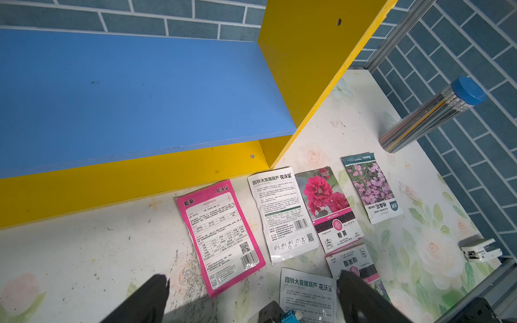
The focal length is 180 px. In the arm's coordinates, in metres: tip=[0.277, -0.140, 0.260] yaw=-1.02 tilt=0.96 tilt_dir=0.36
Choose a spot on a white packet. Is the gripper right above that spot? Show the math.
White packet: at (288, 228)
Spot straight below the gripper: (213, 272)
Offset right in the image: about 0.143 m
Offset up in the image: about 0.075 m
Image right, in the arm's axes = (cos(yaw), sin(yaw)) = (cos(-1.02), sin(-1.02)) = (0.523, -0.852)
Image up, in the arm's axes = (-sin(yaw), cos(yaw)) = (0.852, 0.523)
Move = offset right * image right + offset up * image up = 0.143 * (0.523, -0.852) + 0.075 * (0.852, 0.523) = (0.139, -0.083) m
Goal = tip + move = (0.277, -0.140) + (0.139, -0.083) = (0.416, -0.223) m
Distance to move = sqrt(0.139^2 + (-0.083)^2) = 0.162 m
Lined up (within 0.02 m)? 0.162 >= 0.02, so no
